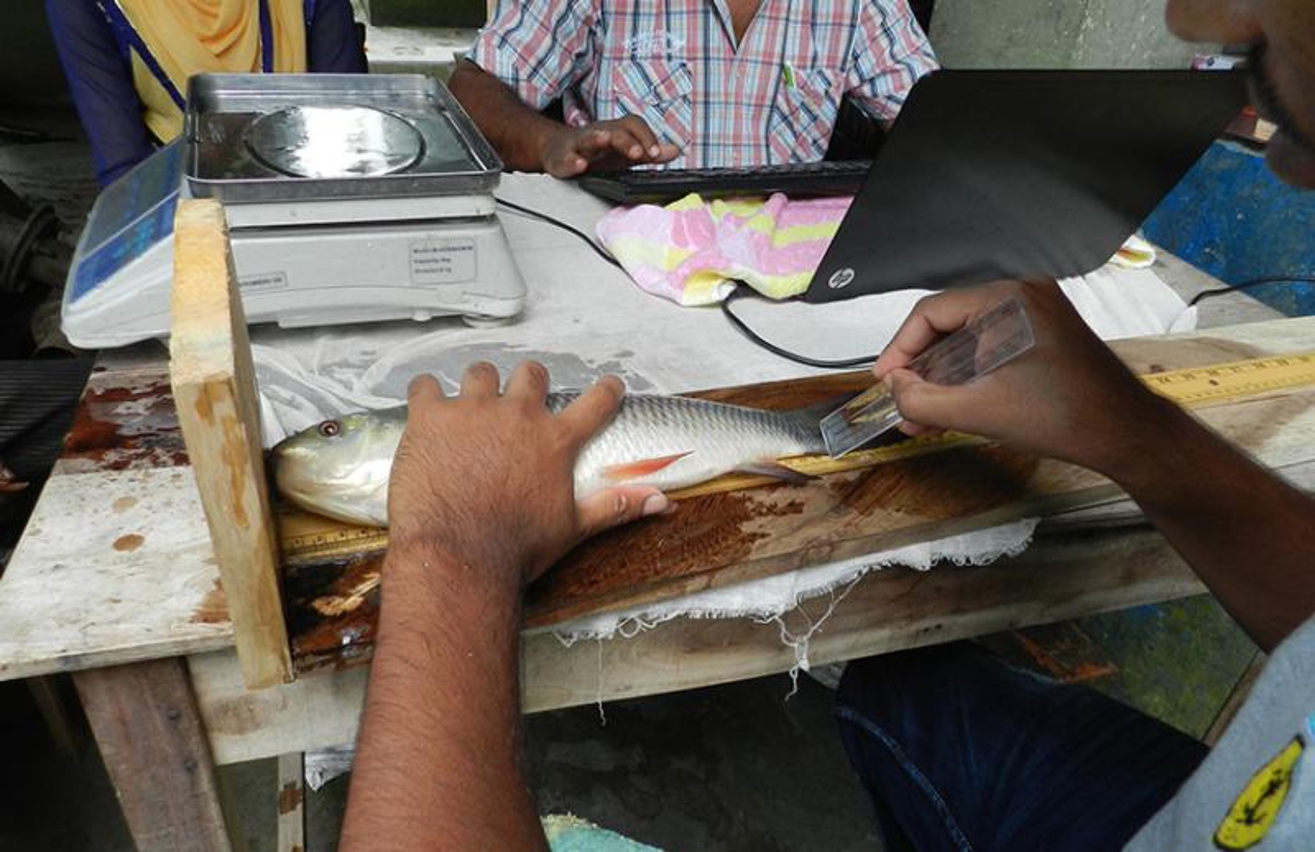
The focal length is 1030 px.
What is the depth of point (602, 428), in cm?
57.1
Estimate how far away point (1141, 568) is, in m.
0.710
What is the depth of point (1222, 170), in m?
1.042
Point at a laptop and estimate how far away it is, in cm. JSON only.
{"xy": [1019, 173], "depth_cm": 79.0}
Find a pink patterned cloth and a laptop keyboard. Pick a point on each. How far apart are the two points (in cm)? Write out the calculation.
Pink patterned cloth: at (722, 245), depth ≈ 86.4 cm
Laptop keyboard: at (727, 180), depth ≈ 91.5 cm
Gap across the image ≈ 6.8 cm
Depth gap = 91.5 - 86.4 = 5.1 cm
Distance = √(gap across the image² + depth gap²) = √(6.8² + 5.1²) = 8.5 cm
